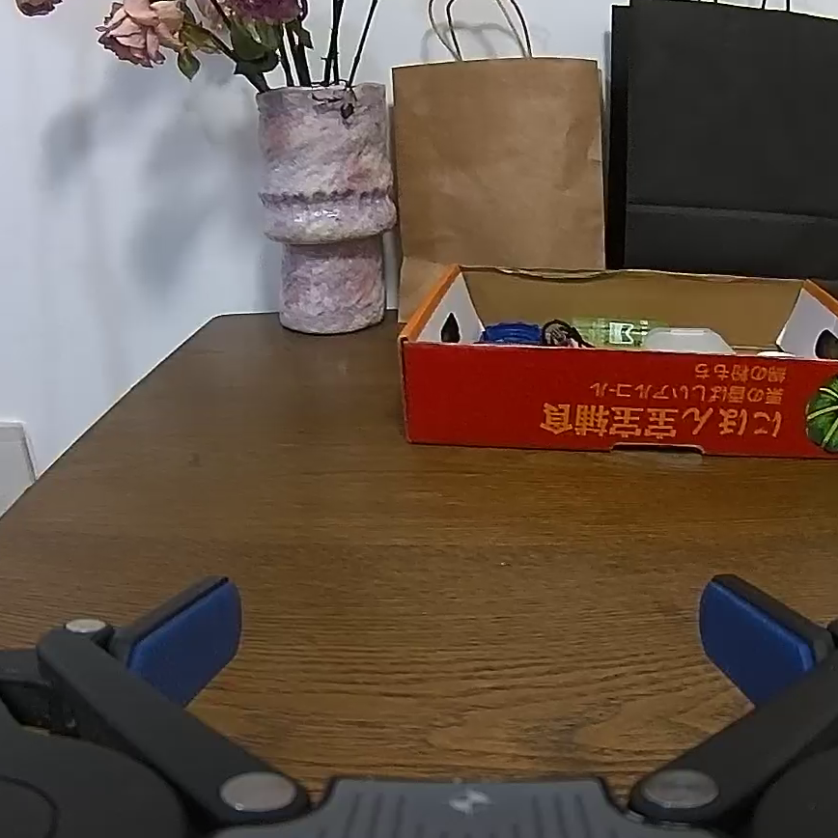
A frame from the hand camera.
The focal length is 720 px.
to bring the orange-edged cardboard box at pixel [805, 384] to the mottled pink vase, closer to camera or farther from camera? farther
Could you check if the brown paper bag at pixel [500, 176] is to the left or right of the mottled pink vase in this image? right
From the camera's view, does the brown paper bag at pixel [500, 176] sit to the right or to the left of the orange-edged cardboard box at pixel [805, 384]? left
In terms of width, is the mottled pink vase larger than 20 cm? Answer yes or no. no
